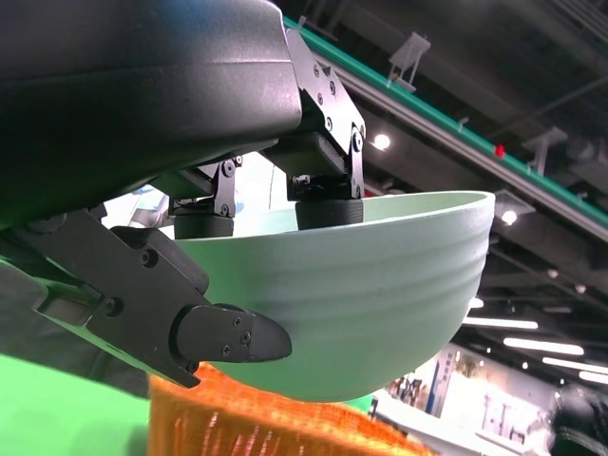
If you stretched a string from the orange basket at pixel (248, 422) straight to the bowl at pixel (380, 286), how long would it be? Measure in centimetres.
19.4cm
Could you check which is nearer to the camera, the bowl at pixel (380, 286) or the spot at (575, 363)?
the bowl at pixel (380, 286)
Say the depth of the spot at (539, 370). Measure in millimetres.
5707mm
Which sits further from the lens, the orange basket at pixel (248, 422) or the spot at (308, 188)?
the orange basket at pixel (248, 422)
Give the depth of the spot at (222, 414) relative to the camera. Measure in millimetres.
285mm
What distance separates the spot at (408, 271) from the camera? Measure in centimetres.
15.1cm
